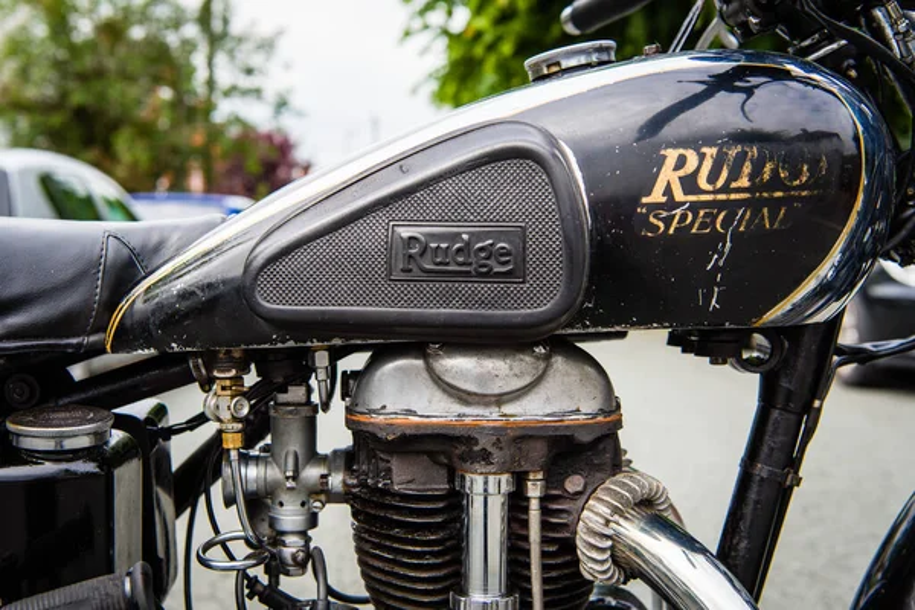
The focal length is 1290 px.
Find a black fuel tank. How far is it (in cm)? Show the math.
Location: (560, 217)
Edges: (121, 308), (889, 156)
Apparent span = √((889 - 121)² + (308 - 156)²) = 783 px
Physical span ≈ 58.0 cm
Distance from the camera = focal length · physical span / apparent span = 1290 · 58.0 / 783 = 95.6 cm
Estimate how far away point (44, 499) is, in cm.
103.7
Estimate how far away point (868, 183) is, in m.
0.974
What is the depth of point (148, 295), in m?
0.995
